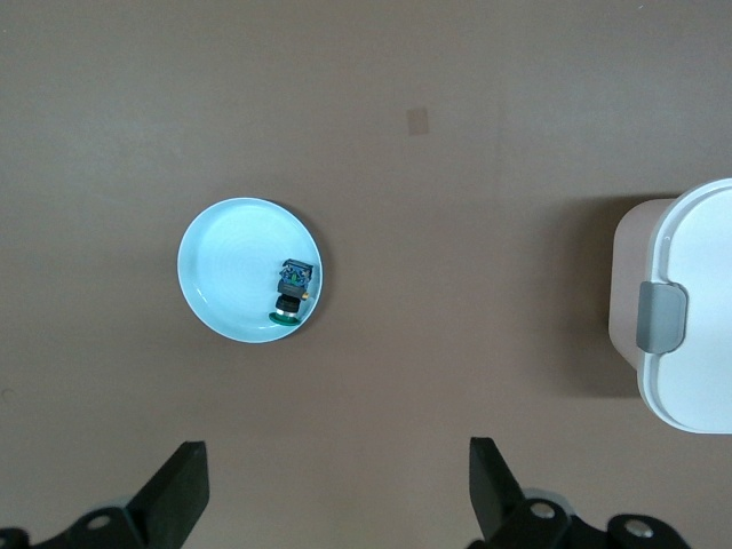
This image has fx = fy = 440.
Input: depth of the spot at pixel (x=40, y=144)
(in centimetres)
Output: about 55.6 centimetres
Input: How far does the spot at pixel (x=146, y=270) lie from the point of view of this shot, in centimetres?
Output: about 58.2 centimetres
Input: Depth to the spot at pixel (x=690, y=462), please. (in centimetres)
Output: about 58.2 centimetres
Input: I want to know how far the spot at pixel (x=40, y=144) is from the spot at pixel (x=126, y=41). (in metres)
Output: about 0.173 metres
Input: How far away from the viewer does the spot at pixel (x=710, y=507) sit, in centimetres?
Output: about 59.2 centimetres
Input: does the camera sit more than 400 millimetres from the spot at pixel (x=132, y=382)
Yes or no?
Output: yes
